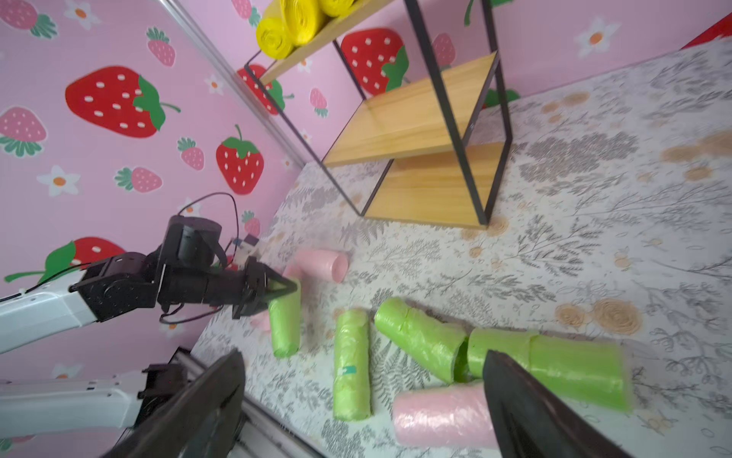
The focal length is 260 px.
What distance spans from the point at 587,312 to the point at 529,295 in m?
0.059

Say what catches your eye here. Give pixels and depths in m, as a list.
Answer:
- green roll [284, 322]: 0.444 m

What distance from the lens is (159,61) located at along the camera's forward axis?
2.375 ft

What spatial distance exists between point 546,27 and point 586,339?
0.537 metres

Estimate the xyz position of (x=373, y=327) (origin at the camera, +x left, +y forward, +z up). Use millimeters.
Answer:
(-21, 442, -165)

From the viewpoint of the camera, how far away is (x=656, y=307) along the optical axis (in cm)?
27.4

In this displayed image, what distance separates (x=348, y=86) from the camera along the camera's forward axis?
0.764 meters

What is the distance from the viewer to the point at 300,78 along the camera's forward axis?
0.803 metres

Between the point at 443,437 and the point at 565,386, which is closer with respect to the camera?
the point at 565,386

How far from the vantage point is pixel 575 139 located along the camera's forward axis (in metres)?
0.445

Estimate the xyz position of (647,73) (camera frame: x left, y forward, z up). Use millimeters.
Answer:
(-501, 445, 245)

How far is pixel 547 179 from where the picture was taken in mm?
430

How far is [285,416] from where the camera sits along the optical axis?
0.432m

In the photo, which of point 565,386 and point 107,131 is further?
point 107,131

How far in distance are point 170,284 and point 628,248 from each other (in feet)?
1.979

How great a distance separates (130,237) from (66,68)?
381 mm

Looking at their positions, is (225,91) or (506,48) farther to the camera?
(225,91)

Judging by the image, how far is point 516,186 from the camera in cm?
45.5
